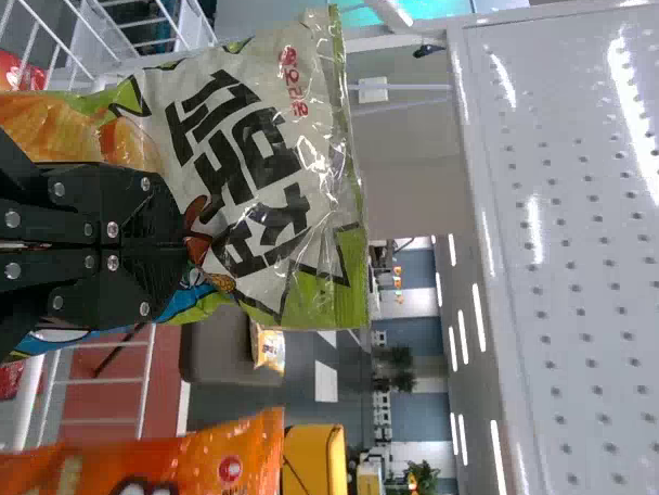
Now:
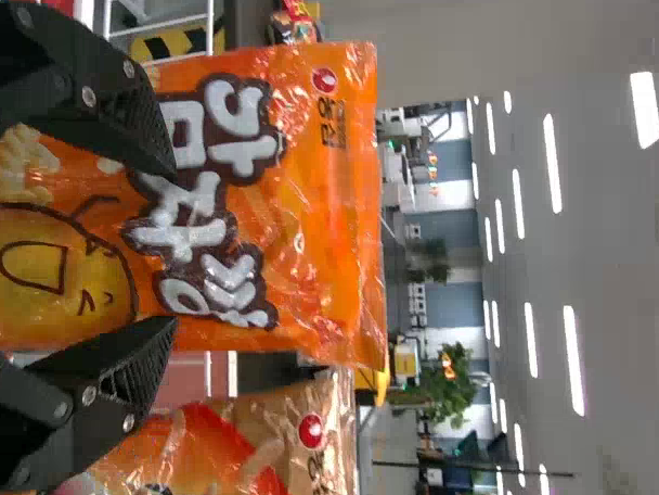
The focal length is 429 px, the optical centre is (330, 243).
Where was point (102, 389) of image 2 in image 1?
on the gripper
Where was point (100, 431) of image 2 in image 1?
on the gripper
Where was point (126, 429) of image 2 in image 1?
on the gripper
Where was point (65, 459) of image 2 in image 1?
on the gripper
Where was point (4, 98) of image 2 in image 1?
on the gripper
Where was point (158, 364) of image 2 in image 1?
on the gripper
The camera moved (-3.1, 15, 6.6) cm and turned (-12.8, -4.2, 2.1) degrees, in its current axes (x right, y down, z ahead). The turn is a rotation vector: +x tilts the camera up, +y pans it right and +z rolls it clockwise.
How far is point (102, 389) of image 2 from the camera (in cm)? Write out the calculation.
Same point in image 1: it moves with the camera, so can't triangulate
Depth ≈ 12.2 cm
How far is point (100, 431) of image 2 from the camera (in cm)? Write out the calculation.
Same point in image 1: it moves with the camera, so can't triangulate
Depth ≈ 11.6 cm
